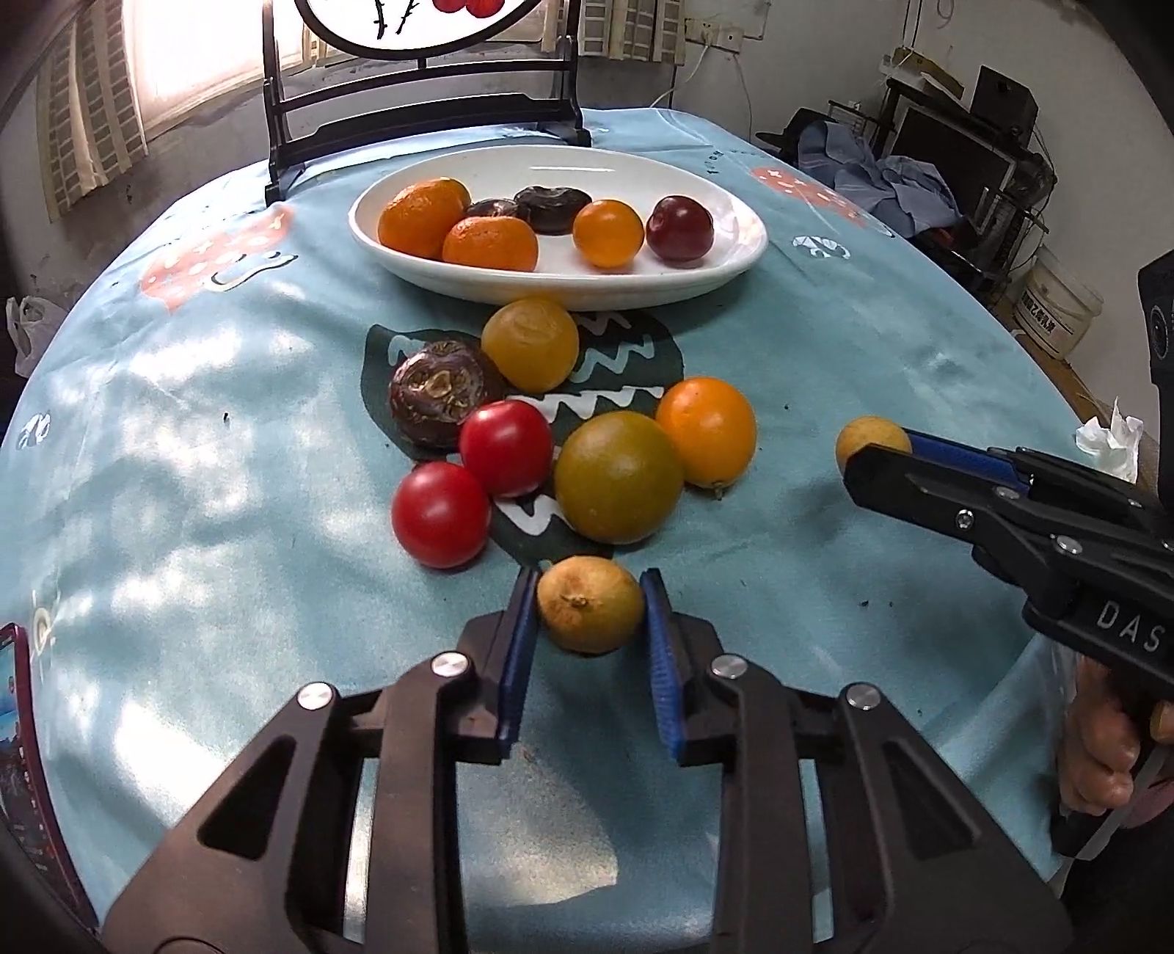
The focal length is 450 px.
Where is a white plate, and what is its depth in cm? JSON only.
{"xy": [495, 170], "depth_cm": 30.2}
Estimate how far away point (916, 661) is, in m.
0.117
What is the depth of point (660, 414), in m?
0.150
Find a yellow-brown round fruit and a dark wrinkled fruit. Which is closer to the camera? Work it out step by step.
Yellow-brown round fruit: at (588, 601), depth ~ 10.4 cm
Dark wrinkled fruit: at (446, 379), depth ~ 15.3 cm
Depths: 10.4 < 15.3
Closer to the camera: yellow-brown round fruit
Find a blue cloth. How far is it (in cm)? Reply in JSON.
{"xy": [202, 465], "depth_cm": 14.0}
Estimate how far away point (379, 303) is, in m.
0.208
